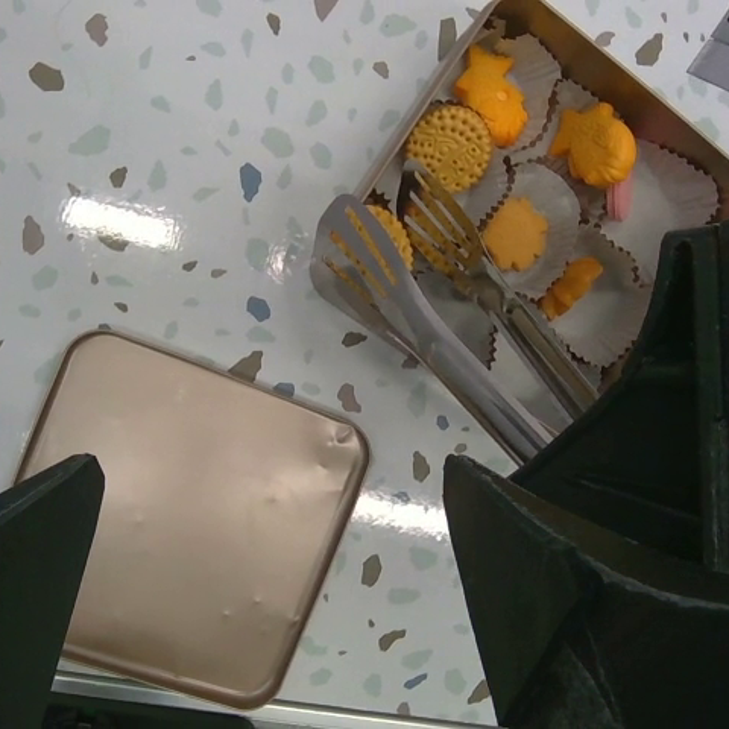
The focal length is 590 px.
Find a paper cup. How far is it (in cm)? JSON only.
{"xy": [673, 196], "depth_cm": 35.6}
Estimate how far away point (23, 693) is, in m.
0.11
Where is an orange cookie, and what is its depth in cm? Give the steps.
Location: (514, 236)
Opposite edges: (493, 214), (536, 257)
Apparent size = √((536 − 493)² + (257 − 214)²) = 61 px
Real size ≈ 3.6 cm
Depth = focal length × real size / apparent size = 590 × 3.6 / 61 = 34.8 cm
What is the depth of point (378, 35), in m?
0.35
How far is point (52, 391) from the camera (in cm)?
32.9
